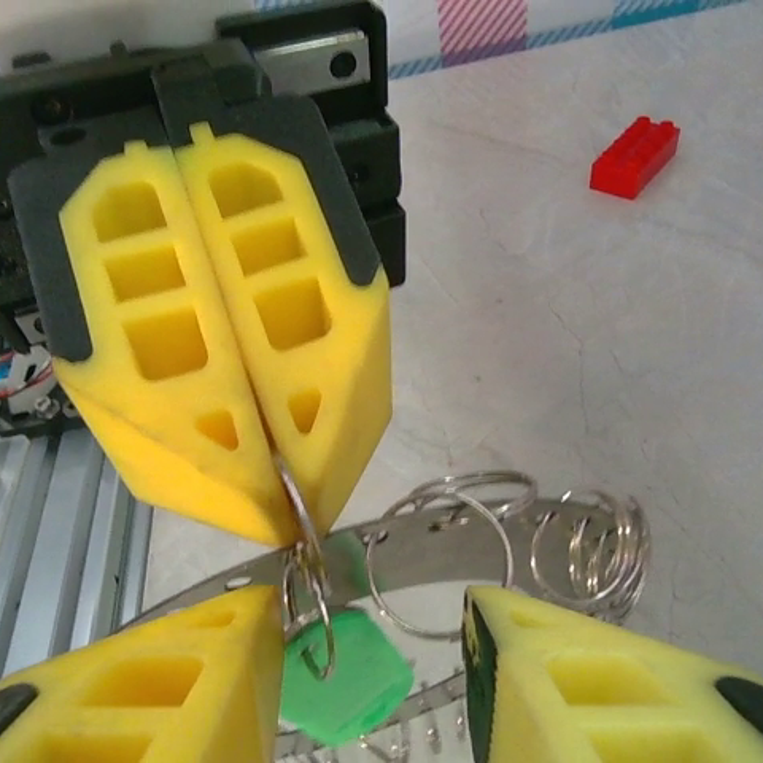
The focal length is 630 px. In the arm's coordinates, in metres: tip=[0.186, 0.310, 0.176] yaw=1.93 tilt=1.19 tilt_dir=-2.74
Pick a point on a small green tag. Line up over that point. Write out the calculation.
Small green tag: pixel (336, 708)
Spot straight below the gripper: below the picture
Error right in the picture ≈ -0.009 m
Error up in the picture ≈ -0.005 m (measured parallel to the ground, though from here the point appears above the landing spot)
Picture right, in the arm's axes = (cos(yaw), sin(yaw)) = (cos(1.93), sin(1.93)) = (-0.352, 0.936)
Picture up, in the arm's axes = (-sin(yaw), cos(yaw)) = (-0.936, -0.352)
Move = error right × picture right + error up × picture up = -0.009 × (-0.352, 0.936) + (-0.005) × (-0.936, -0.352) = (0.008, -0.007) m
Goal = tip + move = (0.186, 0.310) + (0.008, -0.007) = (0.194, 0.303) m
Distance to move = √(0.008² + (-0.007)²) = 0.011 m
Already lined up (within 0.02 m)? 0.011 < 0.02, so yes
